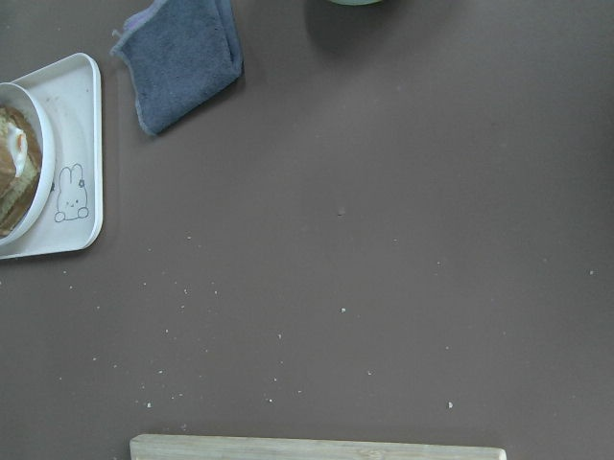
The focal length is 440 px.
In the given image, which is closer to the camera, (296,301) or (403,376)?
(403,376)

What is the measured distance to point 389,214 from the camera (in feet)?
1.090

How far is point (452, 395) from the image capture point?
30.4 centimetres

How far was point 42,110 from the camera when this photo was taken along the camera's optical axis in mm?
523

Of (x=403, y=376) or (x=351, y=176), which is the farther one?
(x=351, y=176)

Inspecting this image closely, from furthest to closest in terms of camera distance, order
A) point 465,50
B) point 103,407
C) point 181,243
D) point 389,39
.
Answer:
point 103,407
point 181,243
point 389,39
point 465,50

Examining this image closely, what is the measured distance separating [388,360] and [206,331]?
0.562 feet

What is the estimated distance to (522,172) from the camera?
29.3 cm

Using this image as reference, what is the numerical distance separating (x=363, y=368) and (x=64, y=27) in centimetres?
52.6

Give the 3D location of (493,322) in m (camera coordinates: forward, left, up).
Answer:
(0.295, -0.123, -0.063)

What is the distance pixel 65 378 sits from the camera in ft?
1.623

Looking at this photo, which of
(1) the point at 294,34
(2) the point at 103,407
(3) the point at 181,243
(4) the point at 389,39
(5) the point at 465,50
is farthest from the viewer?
(2) the point at 103,407

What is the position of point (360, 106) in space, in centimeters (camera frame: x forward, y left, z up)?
(34.8, -4.1, 9.6)

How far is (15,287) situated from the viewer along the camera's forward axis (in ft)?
1.801

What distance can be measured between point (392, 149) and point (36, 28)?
50.8 centimetres

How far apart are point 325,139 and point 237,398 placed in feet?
0.770

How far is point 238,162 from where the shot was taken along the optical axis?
1.315 ft

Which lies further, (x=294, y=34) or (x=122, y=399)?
(x=122, y=399)

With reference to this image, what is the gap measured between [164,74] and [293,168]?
0.175 m

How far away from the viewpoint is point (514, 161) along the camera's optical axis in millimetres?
295

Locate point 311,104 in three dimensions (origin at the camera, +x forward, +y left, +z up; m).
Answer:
(0.369, -0.003, 0.103)

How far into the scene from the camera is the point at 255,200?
39.0cm

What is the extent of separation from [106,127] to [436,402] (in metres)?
0.427
